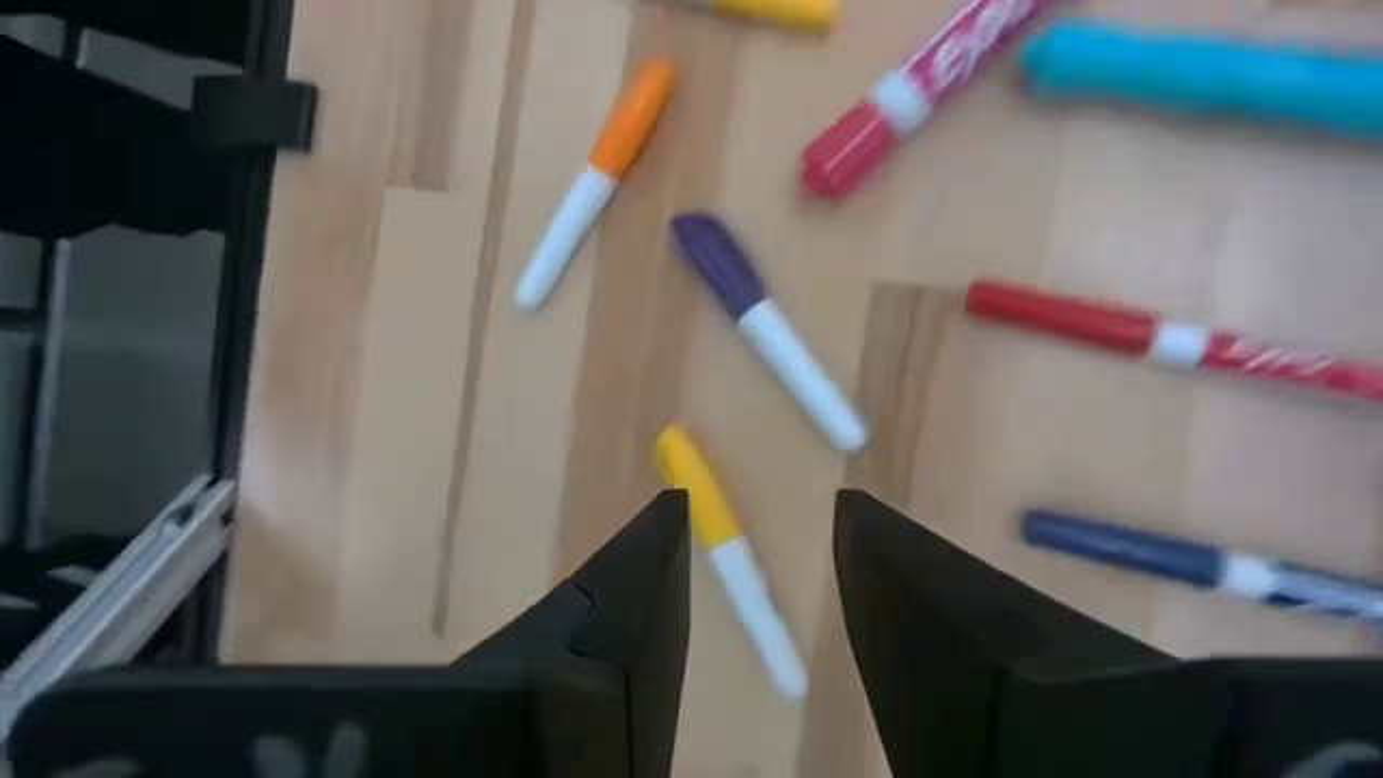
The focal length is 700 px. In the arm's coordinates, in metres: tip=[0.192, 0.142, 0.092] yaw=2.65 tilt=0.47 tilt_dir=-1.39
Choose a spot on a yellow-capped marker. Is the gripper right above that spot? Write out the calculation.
Yellow-capped marker: pixel (683, 465)
Going straight down, the gripper lands at: (832, 460)
Gap right in the picture ≈ -0.044 m
Gap up in the picture ≈ -0.003 m
Picture right, in the arm's axes = (cos(yaw), sin(yaw)) = (cos(2.65), sin(2.65)) = (-0.882, 0.472)
Picture up, in the arm's axes = (-sin(yaw), cos(yaw)) = (-0.472, -0.882)
Move = gap right × picture right + gap up × picture up = -0.044 × (-0.882, 0.472) + (-0.003) × (-0.472, -0.882) = (0.040, -0.018) m
Goal = tip + move = (0.192, 0.142) + (0.040, -0.018) = (0.232, 0.124) m
Distance to move = √(0.040² + (-0.018)²) = 0.044 m
Lined up (within 0.02 m)? 0.044 ≥ 0.02, so no
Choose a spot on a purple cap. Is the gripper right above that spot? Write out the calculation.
Purple cap: pixel (714, 251)
Going straight down, the gripper lands at: (832, 460)
Gap right in the picture ≈ -0.035 m
Gap up in the picture ≈ 0.061 m
Picture right, in the arm's axes = (cos(yaw), sin(yaw)) = (cos(2.65), sin(2.65)) = (-0.882, 0.472)
Picture up, in the arm's axes = (-sin(yaw), cos(yaw)) = (-0.472, -0.882)
Move = gap right × picture right + gap up × picture up = -0.035 × (-0.882, 0.472) + 0.061 × (-0.472, -0.882) = (0.002, -0.070) m
Goal = tip + move = (0.192, 0.142) + (0.002, -0.070) = (0.194, 0.072) m
Distance to move = √(0.002² + (-0.070)²) = 0.070 m
Lined up (within 0.02 m)? 0.070 ≥ 0.02, so no
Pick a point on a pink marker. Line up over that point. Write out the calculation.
Pink marker: pixel (852, 148)
Going straight down, the gripper lands at: (832, 460)
Gap right in the picture ≈ 0.007 m
Gap up in the picture ≈ 0.085 m
Picture right, in the arm's axes = (cos(yaw), sin(yaw)) = (cos(2.65), sin(2.65)) = (-0.882, 0.472)
Picture up, in the arm's axes = (-sin(yaw), cos(yaw)) = (-0.472, -0.882)
Move = gap right × picture right + gap up × picture up = 0.007 × (-0.882, 0.472) + 0.085 × (-0.472, -0.882) = (-0.046, -0.072) m
Goal = tip + move = (0.192, 0.142) + (-0.046, -0.072) = (0.146, 0.070) m
Distance to move = √((-0.046)² + (-0.072)²) = 0.085 m
Lined up to begin with (within 0.02 m)? 0.085 ≥ 0.02, so no
